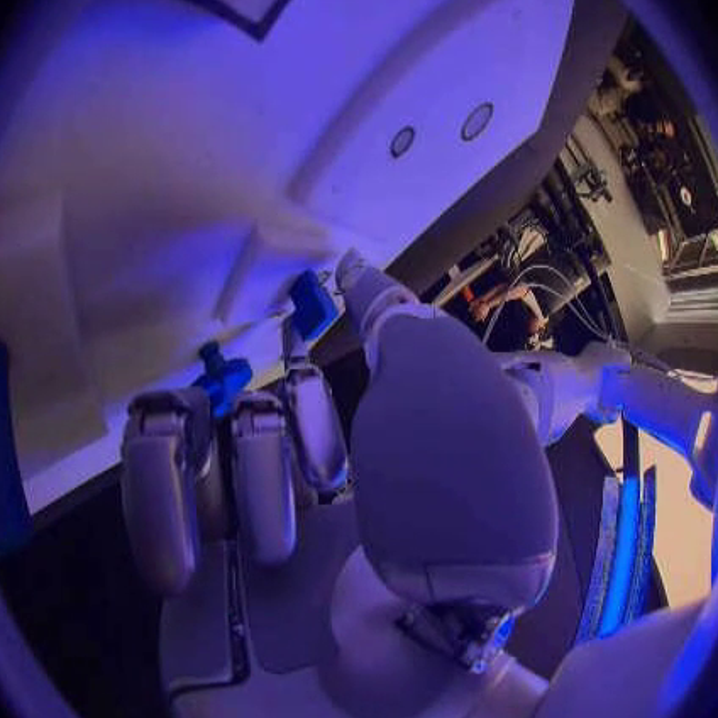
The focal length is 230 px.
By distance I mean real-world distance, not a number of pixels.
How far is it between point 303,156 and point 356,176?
0.084 ft

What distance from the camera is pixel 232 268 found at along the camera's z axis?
0.290ft

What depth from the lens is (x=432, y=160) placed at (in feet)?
0.33

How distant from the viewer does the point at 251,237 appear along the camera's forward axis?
82mm

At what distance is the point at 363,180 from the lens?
0.292ft

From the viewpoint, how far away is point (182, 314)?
85 mm

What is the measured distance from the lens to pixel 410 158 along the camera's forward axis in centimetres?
9.2

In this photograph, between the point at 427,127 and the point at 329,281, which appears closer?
the point at 427,127

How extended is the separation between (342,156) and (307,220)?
1.18 inches

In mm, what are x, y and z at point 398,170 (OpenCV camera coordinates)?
(19, -72, 95)

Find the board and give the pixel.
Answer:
[156, 132]

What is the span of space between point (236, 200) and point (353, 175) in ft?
0.15

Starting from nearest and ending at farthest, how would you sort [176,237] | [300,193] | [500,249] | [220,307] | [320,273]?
[176,237], [300,193], [220,307], [320,273], [500,249]

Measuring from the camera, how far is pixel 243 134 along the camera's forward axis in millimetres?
48

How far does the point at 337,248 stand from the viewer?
12.7cm

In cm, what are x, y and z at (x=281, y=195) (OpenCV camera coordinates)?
(-2.8, -4.9, 7.5)

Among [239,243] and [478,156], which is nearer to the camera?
[239,243]
